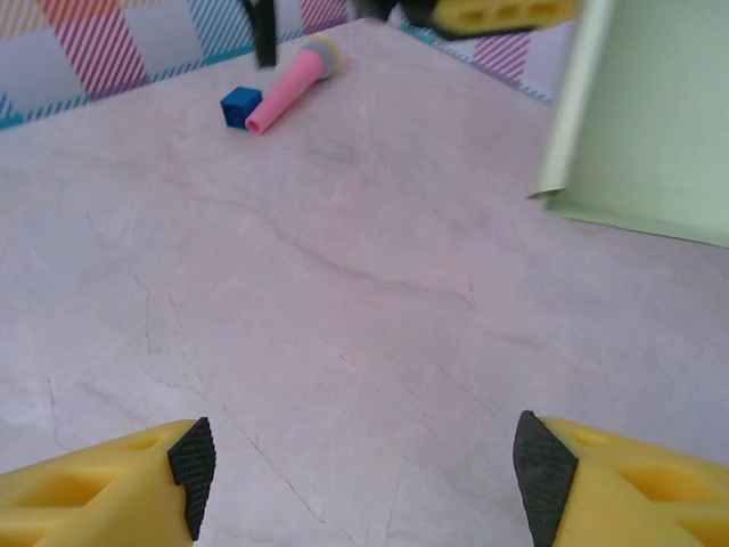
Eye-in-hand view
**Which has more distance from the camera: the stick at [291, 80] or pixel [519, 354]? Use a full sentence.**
Between the stick at [291, 80] and pixel [519, 354], the one that lies farther from the camera is the stick at [291, 80].

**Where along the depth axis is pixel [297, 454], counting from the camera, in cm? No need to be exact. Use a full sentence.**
Pixel [297, 454] sits 27 centimetres from the camera.

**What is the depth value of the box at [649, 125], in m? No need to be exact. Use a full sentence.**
Relative to the camera, the box at [649, 125] sits at a depth of 0.13 metres.

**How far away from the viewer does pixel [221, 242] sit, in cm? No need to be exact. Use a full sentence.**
The depth of pixel [221, 242] is 39 centimetres.

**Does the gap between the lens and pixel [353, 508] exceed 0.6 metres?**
no

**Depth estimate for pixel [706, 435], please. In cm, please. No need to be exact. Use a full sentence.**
Pixel [706, 435] has a depth from the camera of 27 centimetres.

